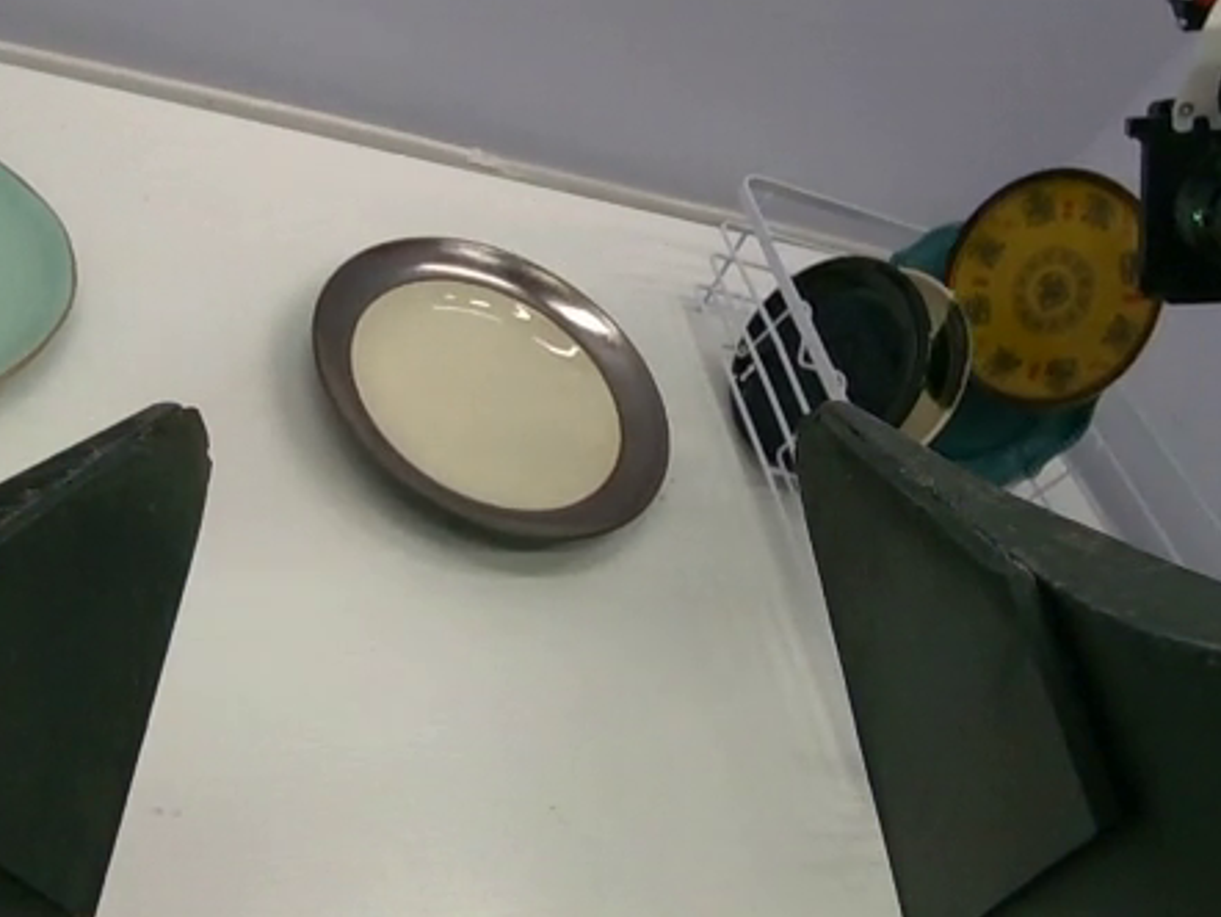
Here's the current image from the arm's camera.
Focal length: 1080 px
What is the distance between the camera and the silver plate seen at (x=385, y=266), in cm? 64.6 cm
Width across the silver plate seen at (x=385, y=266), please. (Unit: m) 0.220 m
